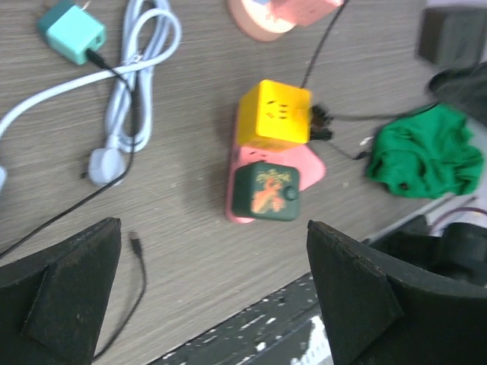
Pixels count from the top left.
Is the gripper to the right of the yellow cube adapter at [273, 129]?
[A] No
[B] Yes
A
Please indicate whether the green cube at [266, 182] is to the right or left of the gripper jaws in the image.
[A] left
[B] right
B
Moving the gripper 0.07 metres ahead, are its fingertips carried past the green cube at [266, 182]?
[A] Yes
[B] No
B
